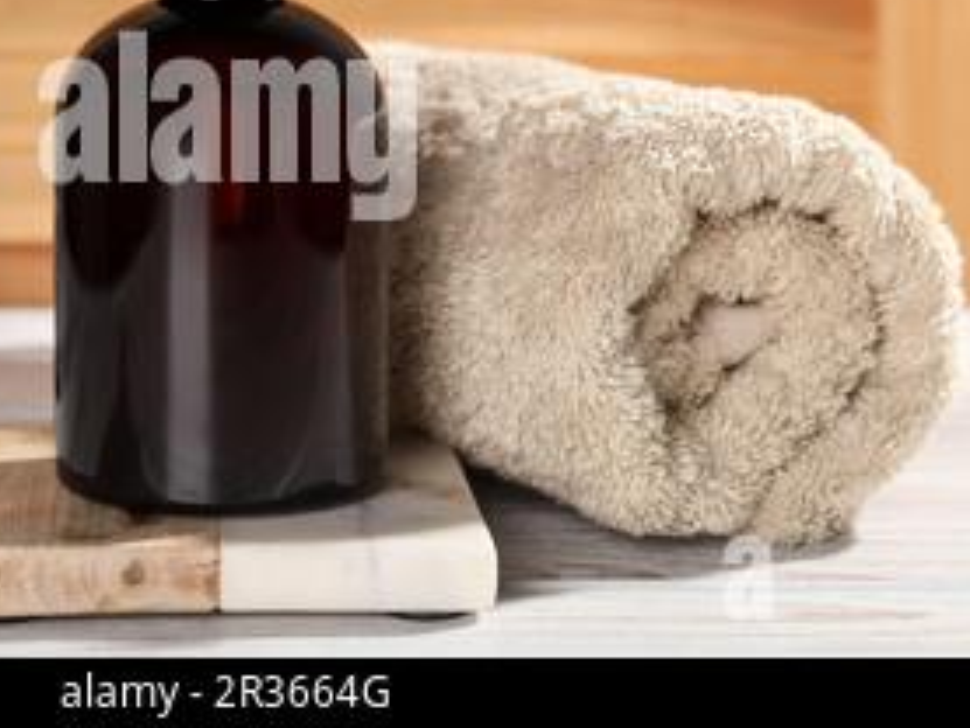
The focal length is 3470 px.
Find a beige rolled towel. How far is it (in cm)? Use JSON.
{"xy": [667, 299], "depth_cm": 82.4}
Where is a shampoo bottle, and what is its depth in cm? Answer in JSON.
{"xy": [215, 208], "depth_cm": 81.0}
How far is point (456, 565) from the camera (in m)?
0.778
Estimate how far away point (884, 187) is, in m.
0.815
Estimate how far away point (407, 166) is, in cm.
86.6
